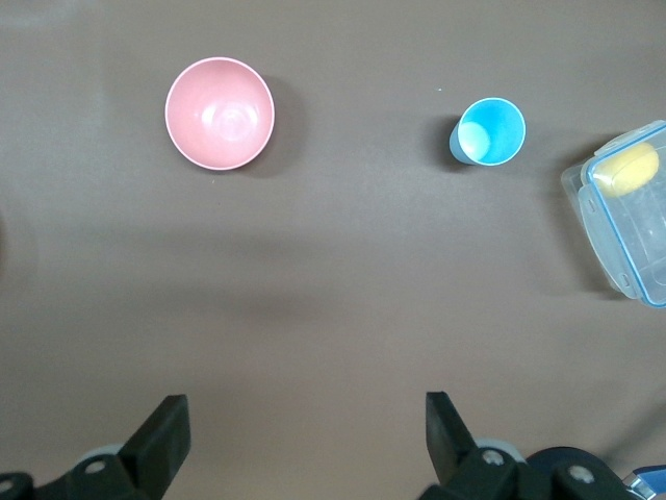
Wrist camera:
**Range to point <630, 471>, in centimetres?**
Its depth is about 58.2 centimetres.

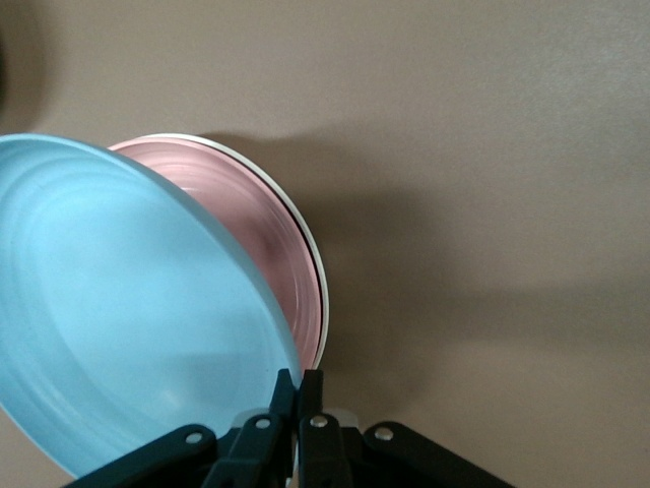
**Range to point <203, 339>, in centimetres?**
Its depth is about 17.9 centimetres.

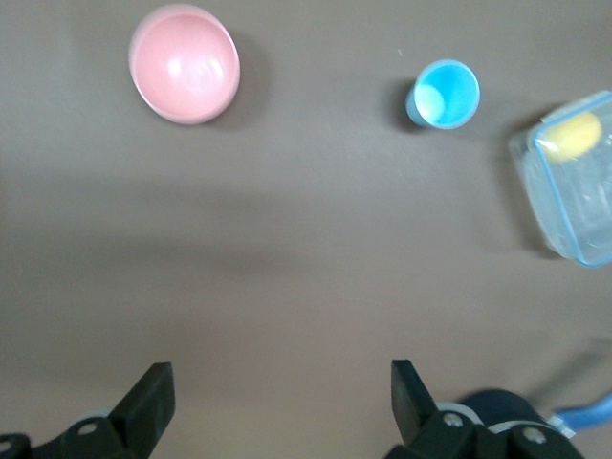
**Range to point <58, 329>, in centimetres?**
Its depth is about 57.1 centimetres.

